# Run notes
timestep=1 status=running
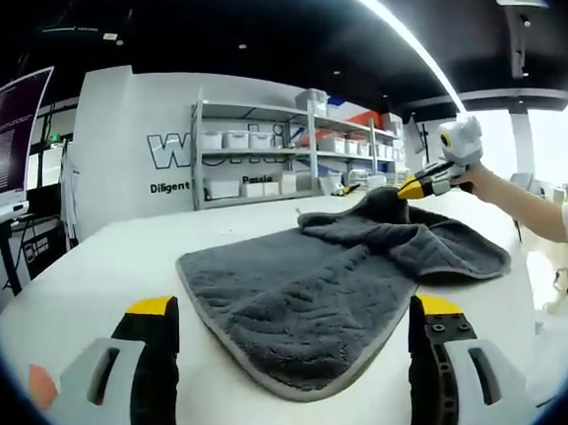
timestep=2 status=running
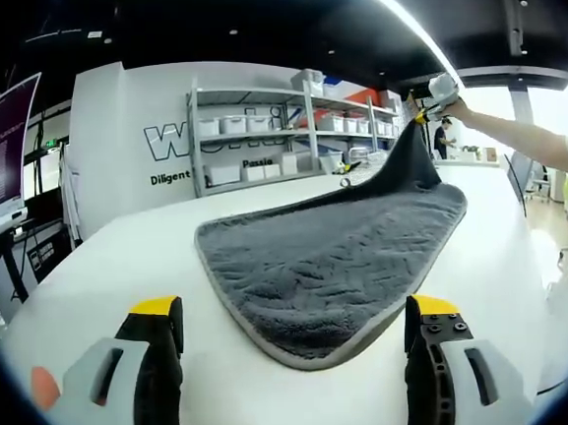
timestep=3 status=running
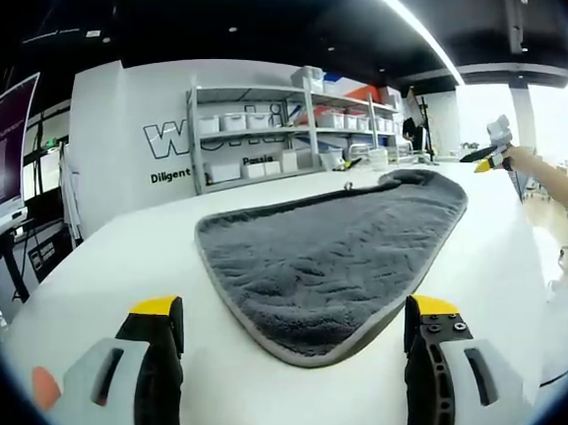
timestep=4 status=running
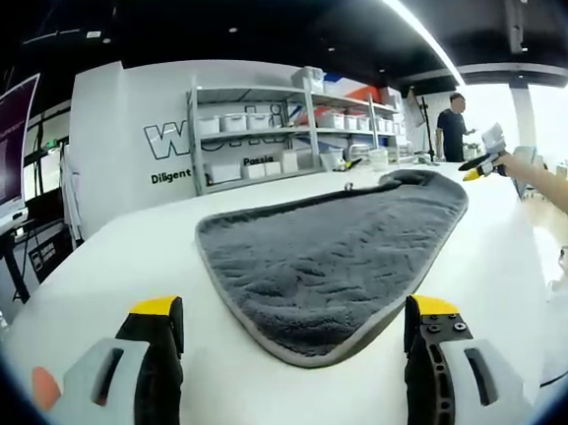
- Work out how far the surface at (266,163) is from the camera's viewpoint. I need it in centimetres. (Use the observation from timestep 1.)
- Around 308.5 cm.
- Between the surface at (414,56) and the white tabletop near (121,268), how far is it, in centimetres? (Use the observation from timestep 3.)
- Around 538.5 cm.
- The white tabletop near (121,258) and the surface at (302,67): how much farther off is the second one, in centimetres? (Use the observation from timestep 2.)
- Around 285.0 cm.
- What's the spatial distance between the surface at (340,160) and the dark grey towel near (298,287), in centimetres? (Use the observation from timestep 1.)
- Around 403.2 cm.
